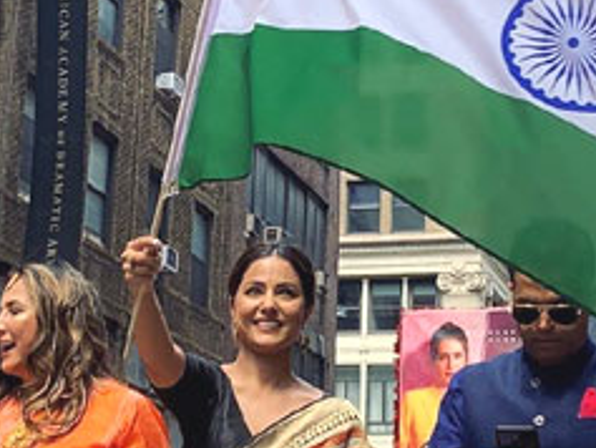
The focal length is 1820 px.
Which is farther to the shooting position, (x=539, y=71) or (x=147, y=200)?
(x=147, y=200)

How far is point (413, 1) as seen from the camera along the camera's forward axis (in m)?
4.45

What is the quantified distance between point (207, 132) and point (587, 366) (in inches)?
48.5

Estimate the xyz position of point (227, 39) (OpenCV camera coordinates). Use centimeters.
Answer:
(-17, -44, 436)

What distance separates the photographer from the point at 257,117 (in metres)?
4.37

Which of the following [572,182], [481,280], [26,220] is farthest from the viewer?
[481,280]

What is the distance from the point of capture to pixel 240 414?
457 centimetres

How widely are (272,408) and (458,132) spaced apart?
86cm

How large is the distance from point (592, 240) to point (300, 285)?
3.09 feet

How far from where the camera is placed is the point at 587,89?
13.8ft

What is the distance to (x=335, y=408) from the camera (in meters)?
4.57

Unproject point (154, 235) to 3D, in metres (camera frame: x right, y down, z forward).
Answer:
(-0.32, 0.03, 4.11)

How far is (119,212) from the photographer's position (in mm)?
23015

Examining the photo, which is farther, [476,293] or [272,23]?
[476,293]

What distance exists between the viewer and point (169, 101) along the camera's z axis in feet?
82.5

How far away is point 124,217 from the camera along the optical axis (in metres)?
23.1

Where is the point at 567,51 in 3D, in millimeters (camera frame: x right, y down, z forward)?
(638, -408, 4294)

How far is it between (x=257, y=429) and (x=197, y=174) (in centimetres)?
69

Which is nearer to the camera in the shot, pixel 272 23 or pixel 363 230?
pixel 272 23

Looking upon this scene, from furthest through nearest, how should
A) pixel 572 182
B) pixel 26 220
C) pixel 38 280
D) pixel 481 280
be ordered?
pixel 481 280 > pixel 26 220 > pixel 38 280 > pixel 572 182

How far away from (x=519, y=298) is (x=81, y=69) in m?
17.2

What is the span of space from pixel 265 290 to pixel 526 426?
0.75m

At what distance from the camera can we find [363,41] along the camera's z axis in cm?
442
